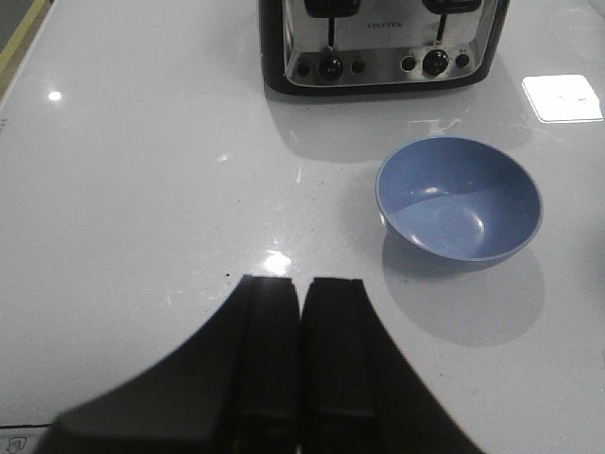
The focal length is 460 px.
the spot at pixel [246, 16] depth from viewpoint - 666 mm.
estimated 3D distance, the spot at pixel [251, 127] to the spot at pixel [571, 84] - 382 mm.
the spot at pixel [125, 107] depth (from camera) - 551 mm.
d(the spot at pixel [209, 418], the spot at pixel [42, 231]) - 446 mm.
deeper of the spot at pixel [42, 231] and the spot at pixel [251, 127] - The spot at pixel [251, 127].
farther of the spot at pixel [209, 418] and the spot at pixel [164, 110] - The spot at pixel [164, 110].
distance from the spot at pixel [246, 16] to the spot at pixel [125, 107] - 231 mm.
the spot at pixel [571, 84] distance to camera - 555 mm.
